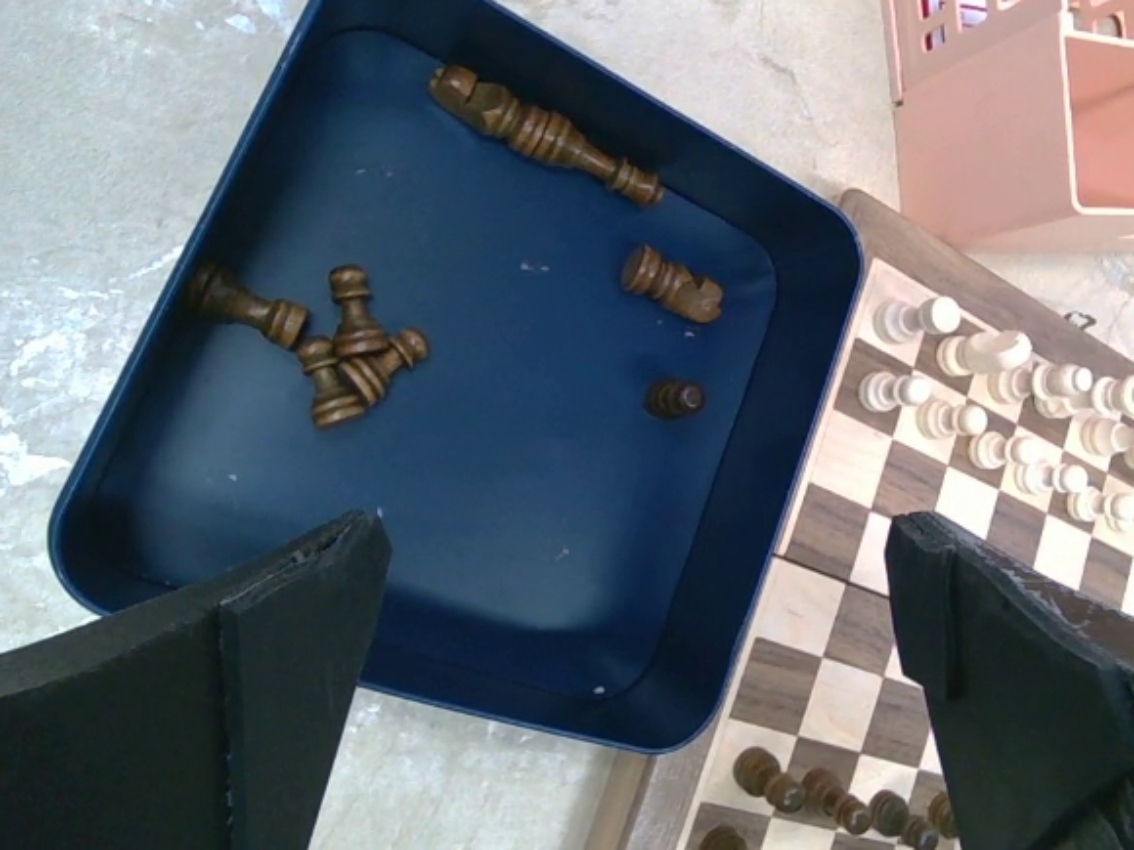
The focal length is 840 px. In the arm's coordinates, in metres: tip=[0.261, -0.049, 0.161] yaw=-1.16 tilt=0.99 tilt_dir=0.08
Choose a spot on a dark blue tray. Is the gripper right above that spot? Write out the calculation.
Dark blue tray: at (583, 516)
Going straight down, the gripper lands at: (472, 495)
Offset right in the image ≈ 0.039 m
Offset up in the image ≈ -0.008 m
Image right, in the arm's axes = (cos(yaw), sin(yaw)) = (cos(-1.16), sin(-1.16)) = (0.399, -0.917)
Image up, in the arm's axes = (-sin(yaw), cos(yaw)) = (0.917, 0.399)
Move = offset right × image right + offset up × image up = 0.039 × (0.399, -0.917) + (-0.008) × (0.917, 0.399) = (0.008, -0.039) m
New position = tip + move = (0.261, -0.049) + (0.008, -0.039) = (0.269, -0.088) m
Length of the move = √(0.008² + (-0.039)²) = 0.040 m
Lined up (within 0.02 m)? 0.040 ≥ 0.02, so no
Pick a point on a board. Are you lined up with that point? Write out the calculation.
Board: at (826, 704)
Going straight down, the gripper lands at: (472, 495)
Offset right in the image ≈ 0.127 m
Offset up in the image ≈ -0.078 m
Image right, in the arm's axes = (cos(yaw), sin(yaw)) = (cos(-1.16), sin(-1.16)) = (0.399, -0.917)
Image up, in the arm's axes = (-sin(yaw), cos(yaw)) = (0.917, 0.399)
Move = offset right × image right + offset up × image up = 0.127 × (0.399, -0.917) + (-0.078) × (0.917, 0.399) = (-0.021, -0.148) m
New position = tip + move = (0.261, -0.049) + (-0.021, -0.148) = (0.240, -0.197) m
Length of the move = √((-0.021)² + (-0.148)²) = 0.149 m
Lined up (within 0.02 m)? 0.149 ≥ 0.02, so no
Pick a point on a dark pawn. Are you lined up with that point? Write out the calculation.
Dark pawn: at (767, 782)
Going straight down, the gripper lands at: (472, 495)
Offset right in the image ≈ 0.093 m
Offset up in the image ≈ -0.096 m
Image right, in the arm's axes = (cos(yaw), sin(yaw)) = (cos(-1.16), sin(-1.16)) = (0.399, -0.917)
Image up, in the arm's axes = (-sin(yaw), cos(yaw)) = (0.917, 0.399)
Move = offset right × image right + offset up × image up = 0.093 × (0.399, -0.917) + (-0.096) × (0.917, 0.399) = (-0.051, -0.124) m
New position = tip + move = (0.261, -0.049) + (-0.051, -0.124) = (0.210, -0.173) m
Length of the move = √((-0.051)² + (-0.124)²) = 0.134 m
Lined up (within 0.02 m)? 0.134 ≥ 0.02, so no
